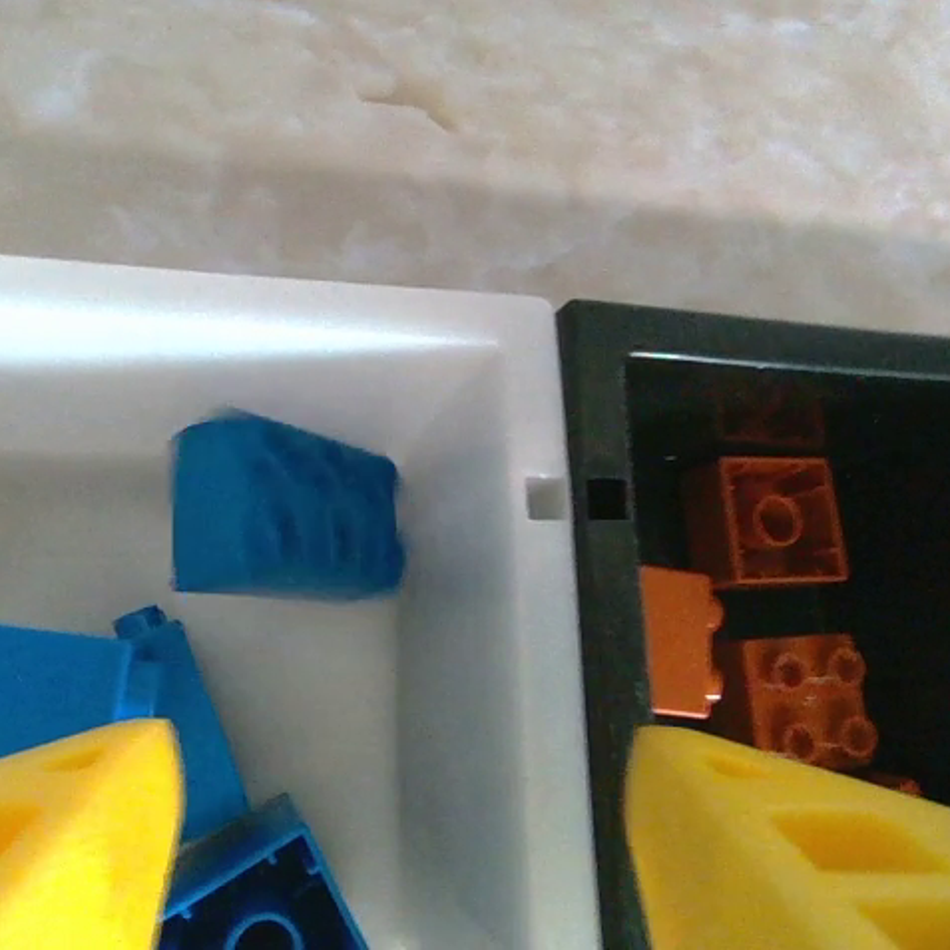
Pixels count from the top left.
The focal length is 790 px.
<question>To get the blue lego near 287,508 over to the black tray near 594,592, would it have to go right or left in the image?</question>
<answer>Right</answer>
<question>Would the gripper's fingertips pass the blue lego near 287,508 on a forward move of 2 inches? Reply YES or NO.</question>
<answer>NO</answer>
